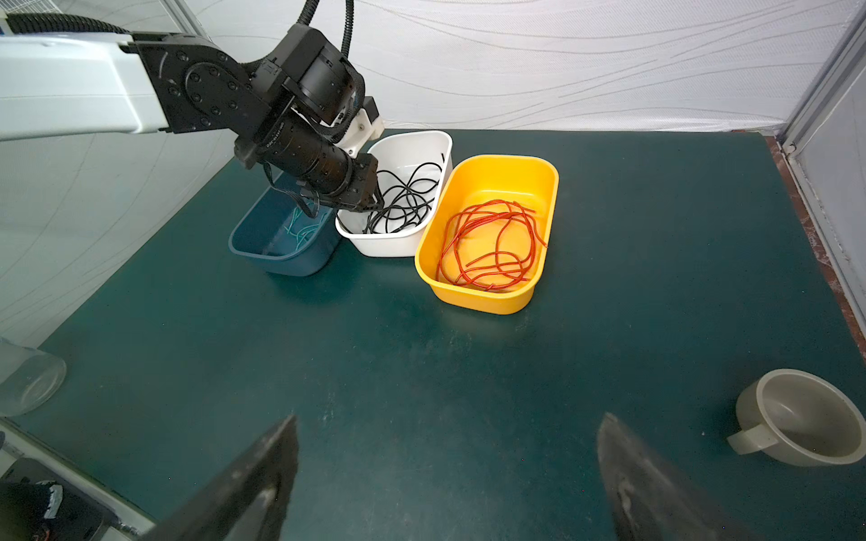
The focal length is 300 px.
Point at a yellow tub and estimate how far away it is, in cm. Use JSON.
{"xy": [468, 300], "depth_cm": 37.2}
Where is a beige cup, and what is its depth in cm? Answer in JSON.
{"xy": [801, 417], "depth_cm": 26.9}
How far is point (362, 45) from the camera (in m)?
0.622
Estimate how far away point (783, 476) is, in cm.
26.1
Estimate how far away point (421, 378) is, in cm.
37.1
